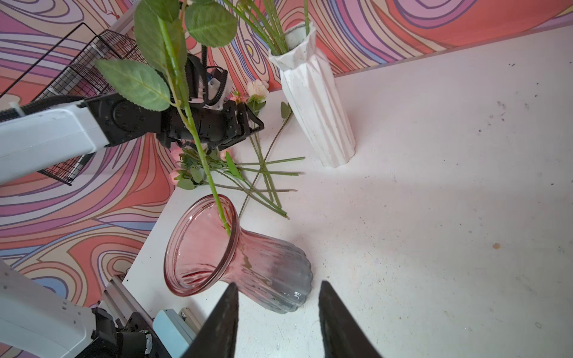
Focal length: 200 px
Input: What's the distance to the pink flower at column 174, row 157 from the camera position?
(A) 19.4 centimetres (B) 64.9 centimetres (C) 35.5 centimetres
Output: (B)
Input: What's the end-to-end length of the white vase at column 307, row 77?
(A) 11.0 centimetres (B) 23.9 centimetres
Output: (B)
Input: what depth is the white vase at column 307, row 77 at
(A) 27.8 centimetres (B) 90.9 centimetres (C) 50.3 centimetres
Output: (A)
